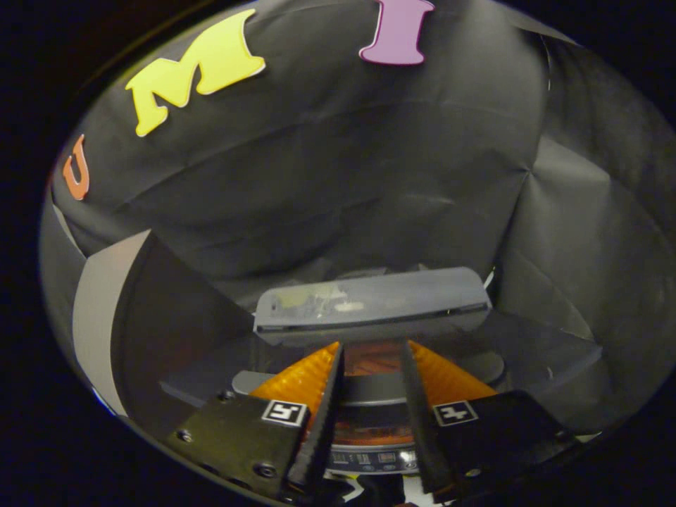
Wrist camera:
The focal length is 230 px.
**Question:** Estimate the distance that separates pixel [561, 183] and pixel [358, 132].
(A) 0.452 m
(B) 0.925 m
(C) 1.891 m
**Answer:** (A) 0.452 m

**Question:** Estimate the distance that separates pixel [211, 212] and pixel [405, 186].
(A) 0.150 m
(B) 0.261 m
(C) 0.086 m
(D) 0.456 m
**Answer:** (D) 0.456 m

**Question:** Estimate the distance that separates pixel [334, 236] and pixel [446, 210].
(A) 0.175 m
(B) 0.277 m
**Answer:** (B) 0.277 m

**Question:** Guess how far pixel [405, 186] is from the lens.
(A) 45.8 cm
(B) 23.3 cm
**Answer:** (A) 45.8 cm

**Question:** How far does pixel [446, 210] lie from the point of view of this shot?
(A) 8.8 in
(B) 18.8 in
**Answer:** (B) 18.8 in

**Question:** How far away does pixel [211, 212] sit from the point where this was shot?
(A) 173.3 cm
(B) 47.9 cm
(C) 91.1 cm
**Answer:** (B) 47.9 cm

